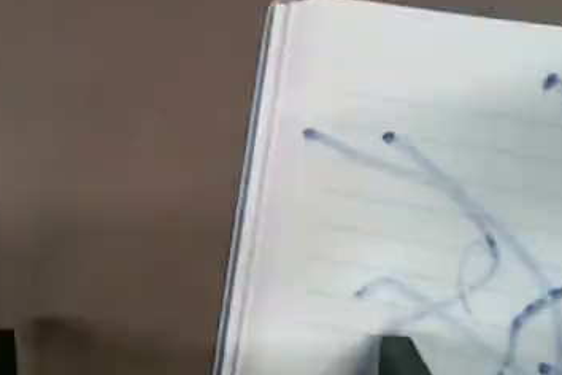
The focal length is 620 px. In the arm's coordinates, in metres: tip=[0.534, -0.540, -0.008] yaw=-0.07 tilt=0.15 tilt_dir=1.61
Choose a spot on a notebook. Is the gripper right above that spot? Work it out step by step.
Notebook: pixel (500, 193)
Spot straight below the gripper: (200, 342)
Offset right in the picture ≈ 0.072 m
Offset up in the picture ≈ 0.038 m
Picture right, in the arm's axes = (cos(yaw), sin(yaw)) = (cos(-0.07), sin(-0.07)) = (0.998, -0.070)
Picture up, in the arm's axes = (-sin(yaw), cos(yaw)) = (0.070, 0.998)
Move = offset right × picture right + offset up × picture up = 0.072 × (0.998, -0.070) + 0.038 × (0.070, 0.998) = (0.075, 0.033) m
New position = tip + move = (0.534, -0.540) + (0.075, 0.033) = (0.609, -0.507) m
Length of the move = √(0.075² + 0.033²) = 0.082 m
Lined up (within 0.02 m)? 0.082 ≥ 0.02, so no
